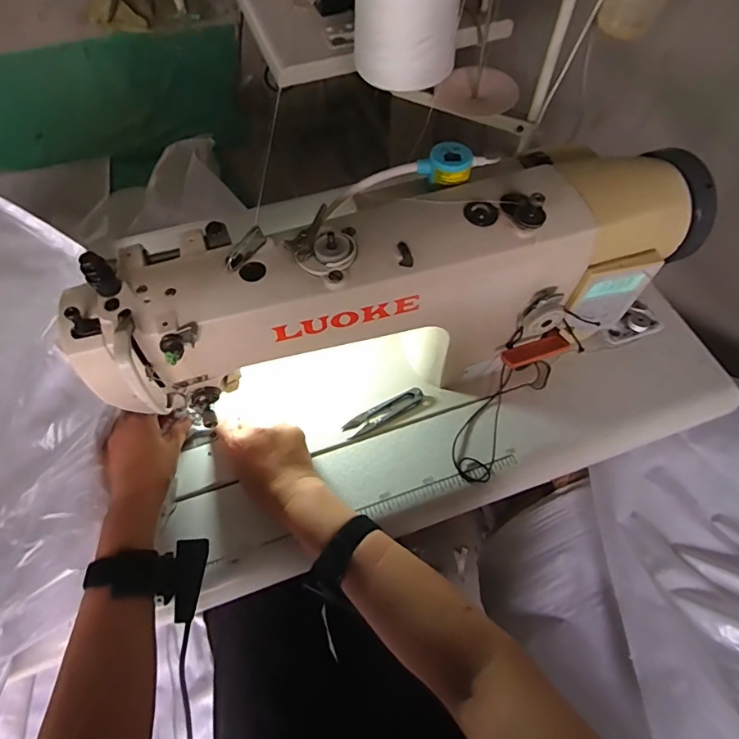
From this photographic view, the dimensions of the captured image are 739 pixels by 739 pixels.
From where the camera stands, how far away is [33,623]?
1.359ft

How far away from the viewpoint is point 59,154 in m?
2.00

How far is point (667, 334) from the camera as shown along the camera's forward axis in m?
0.61

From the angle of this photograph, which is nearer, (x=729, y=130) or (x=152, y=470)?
(x=152, y=470)

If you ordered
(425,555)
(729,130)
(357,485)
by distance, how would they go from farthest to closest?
(425,555), (729,130), (357,485)

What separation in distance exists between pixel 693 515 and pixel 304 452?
634mm

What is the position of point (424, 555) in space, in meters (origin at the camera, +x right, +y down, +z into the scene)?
(0.146, 0.488, 1.222)

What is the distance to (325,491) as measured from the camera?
1.512 feet

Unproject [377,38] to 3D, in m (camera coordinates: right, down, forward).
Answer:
(0.011, -0.480, 0.675)

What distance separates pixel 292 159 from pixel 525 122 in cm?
163.7

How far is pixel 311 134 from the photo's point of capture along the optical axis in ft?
6.74

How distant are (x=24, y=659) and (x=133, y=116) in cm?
236.6

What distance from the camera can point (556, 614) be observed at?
688 mm

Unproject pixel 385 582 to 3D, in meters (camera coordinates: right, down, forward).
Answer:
(0.014, 0.183, 0.398)

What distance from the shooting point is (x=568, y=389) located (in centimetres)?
57.1

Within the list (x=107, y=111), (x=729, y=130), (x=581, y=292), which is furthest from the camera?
(x=107, y=111)

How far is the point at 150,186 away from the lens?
1.49 metres

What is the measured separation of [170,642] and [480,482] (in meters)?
0.65

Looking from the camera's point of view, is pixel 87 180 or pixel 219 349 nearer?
pixel 219 349

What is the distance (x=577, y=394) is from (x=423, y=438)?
0.653 ft

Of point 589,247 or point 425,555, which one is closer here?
point 589,247

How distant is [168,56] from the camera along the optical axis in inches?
88.91

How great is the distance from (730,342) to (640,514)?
39.6 centimetres
